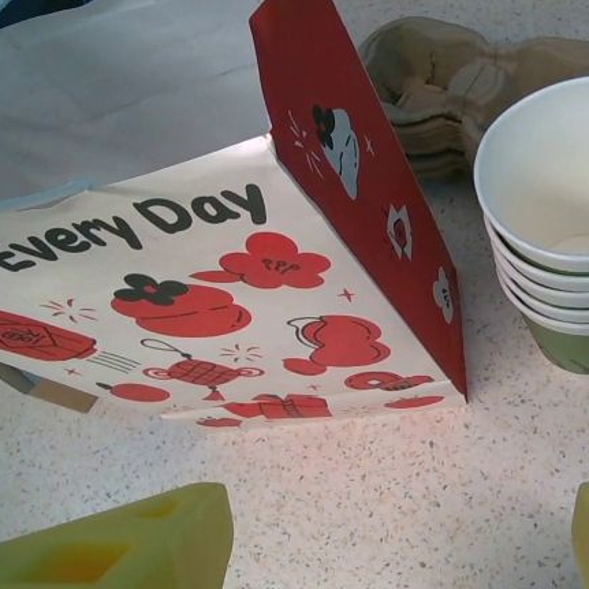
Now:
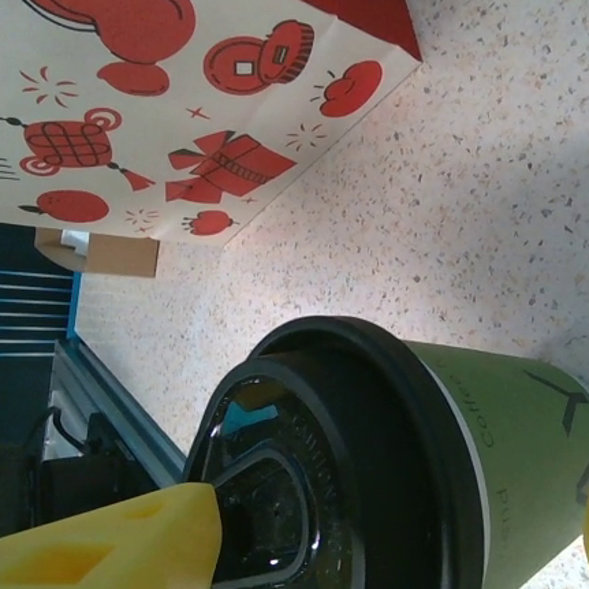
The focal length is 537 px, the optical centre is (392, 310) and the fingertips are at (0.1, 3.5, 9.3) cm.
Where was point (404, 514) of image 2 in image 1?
out of view
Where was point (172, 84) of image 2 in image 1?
[321, 374]
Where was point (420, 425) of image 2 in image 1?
out of view
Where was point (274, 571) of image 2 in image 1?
out of view
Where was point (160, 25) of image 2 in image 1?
[356, 357]
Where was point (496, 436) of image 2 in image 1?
out of view
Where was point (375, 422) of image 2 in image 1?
out of view
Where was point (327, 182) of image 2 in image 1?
[351, 441]
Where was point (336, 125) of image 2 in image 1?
[383, 410]
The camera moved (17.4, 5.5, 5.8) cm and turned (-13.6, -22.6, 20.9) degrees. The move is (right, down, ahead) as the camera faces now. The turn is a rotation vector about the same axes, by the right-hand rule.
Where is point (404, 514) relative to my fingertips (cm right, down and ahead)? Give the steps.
In image 1: out of view, so can't triangulate
Estimated depth ≈ 9.6 cm
Right of the camera = (x - centre x) · depth / focal length = (404 - 392) · 9.6 / 537 = 0.2 cm
Down from the camera = (y - centre y) · depth / focal length = (514 - 310) · 9.6 / 537 = 3.6 cm
From the fingertips = (right, down, depth) - fingertips = (0.2, 3.6, 9.6) - (0.1, 3.5, 9.3) = (0.1, 0.1, 0.3) cm
Is that point where the fingertips would close? yes
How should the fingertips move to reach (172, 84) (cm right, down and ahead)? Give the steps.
In image 1: (321, 374)
Lens distortion: small
With the camera's turn undone = (321, 374) rotated by (13.6, 22.6, -20.9) degrees = (537, 229)
Parallax in x = 537 - 172 = 365 px
Pixels from centre = 537 - 392 = 145 px
Depth = (focal length · move right - pixels from centre · move ahead) / parallax = (537 · 17.4 - 145 · 5.8) / 365 = (9343.8 - 841) / 365 = 8502.8 / 365 = 23.3 cm
Right of the camera ≈ -9.7 cm
Down from the camera ≈ -9.9 cm
From the fingertips = (right, down, depth) - fingertips = (-9.7, -9.9, 23.3) - (0.1, 3.5, 9.3) = (-9.8, -13.4, 14.0) cm
Is that point where the fingertips would close? no
